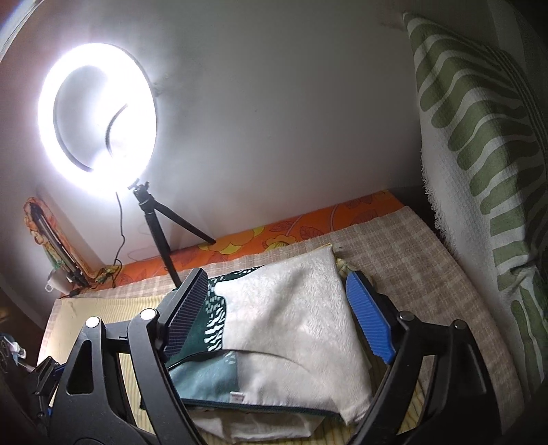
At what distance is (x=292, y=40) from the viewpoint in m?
0.25

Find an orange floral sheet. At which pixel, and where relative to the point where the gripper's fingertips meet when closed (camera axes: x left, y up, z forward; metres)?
[308, 229], offset (-0.064, 0.011, 0.284)

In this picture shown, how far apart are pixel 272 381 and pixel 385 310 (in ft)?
0.50

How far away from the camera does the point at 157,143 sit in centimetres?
32.0

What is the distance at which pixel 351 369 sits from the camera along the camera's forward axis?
13.3 cm

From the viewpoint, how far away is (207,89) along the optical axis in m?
0.28

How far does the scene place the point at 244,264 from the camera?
368mm

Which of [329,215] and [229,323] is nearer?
[229,323]

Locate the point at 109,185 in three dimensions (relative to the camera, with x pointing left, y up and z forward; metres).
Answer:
(0.287, 0.054, 0.281)

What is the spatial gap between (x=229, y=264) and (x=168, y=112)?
293mm

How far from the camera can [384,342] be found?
0.199 feet

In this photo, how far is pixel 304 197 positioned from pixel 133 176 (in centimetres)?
31.4

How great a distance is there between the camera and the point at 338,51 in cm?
26.2

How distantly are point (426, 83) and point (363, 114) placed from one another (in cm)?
14.5

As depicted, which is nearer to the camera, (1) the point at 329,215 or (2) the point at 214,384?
(2) the point at 214,384

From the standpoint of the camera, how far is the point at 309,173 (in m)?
0.39

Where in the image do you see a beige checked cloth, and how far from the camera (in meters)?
[393, 246], 0.299 meters

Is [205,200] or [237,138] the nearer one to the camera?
[237,138]

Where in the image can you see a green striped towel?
(480, 136)

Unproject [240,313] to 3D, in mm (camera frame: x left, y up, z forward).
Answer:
(37, -102, 203)
